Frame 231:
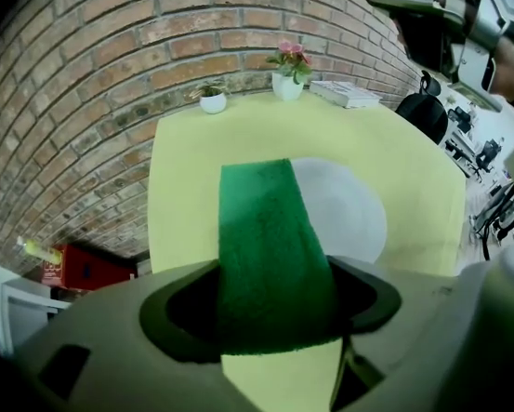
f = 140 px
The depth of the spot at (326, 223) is 14 centimetres.
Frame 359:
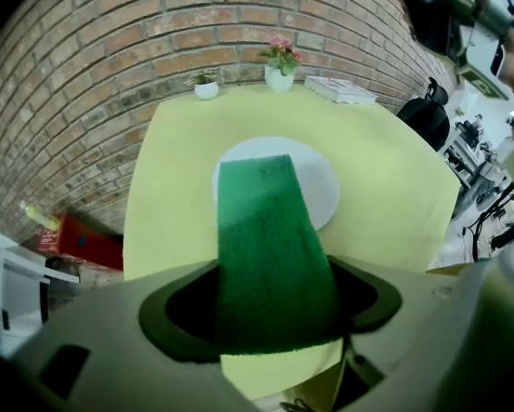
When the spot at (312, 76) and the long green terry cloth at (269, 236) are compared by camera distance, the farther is the spot at (312, 76).
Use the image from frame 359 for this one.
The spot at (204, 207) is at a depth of 16 centimetres.
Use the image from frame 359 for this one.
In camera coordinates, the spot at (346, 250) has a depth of 13 centimetres.
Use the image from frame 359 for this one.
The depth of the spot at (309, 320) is 7 centimetres.
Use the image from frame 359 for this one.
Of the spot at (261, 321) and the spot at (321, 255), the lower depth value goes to the spot at (261, 321).
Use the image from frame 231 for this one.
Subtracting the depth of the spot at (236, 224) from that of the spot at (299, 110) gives 18 centimetres.
